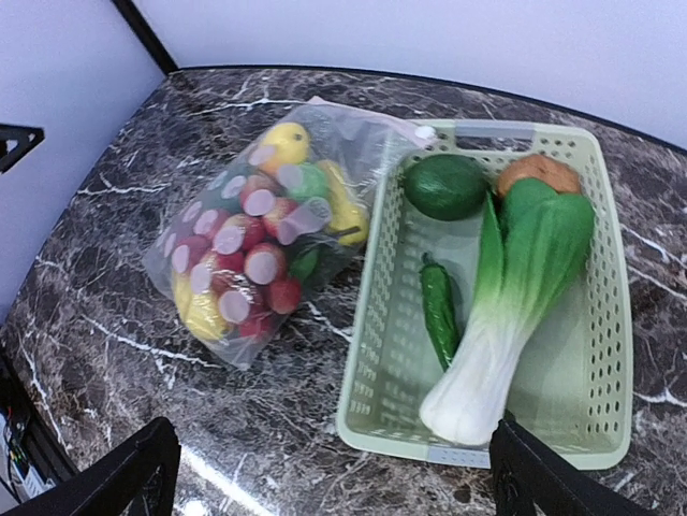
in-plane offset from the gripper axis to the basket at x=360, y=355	1.9 cm right; 9.0 cm down
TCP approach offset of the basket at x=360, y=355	14.5 cm
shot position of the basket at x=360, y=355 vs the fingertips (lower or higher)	higher
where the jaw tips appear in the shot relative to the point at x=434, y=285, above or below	below
